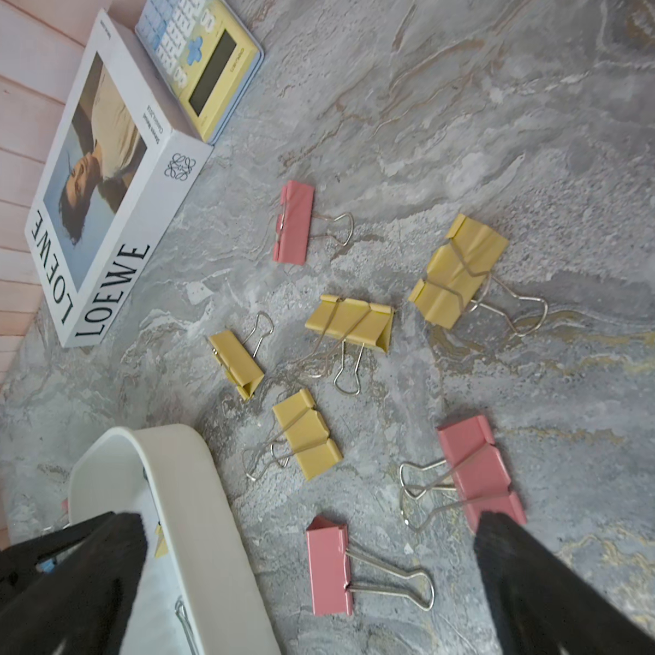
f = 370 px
the book at (105,200) left-right relation to gripper	Left
alignment offset from the gripper's centerline to the pink clip at (329,568)	1 cm to the right / 15 cm down
Cam view up-or-down from the gripper's centerline for the book at (105,200)	Up
forward distance from the jaw tips along the tool axis to the pink clip at (329,568)	8 cm
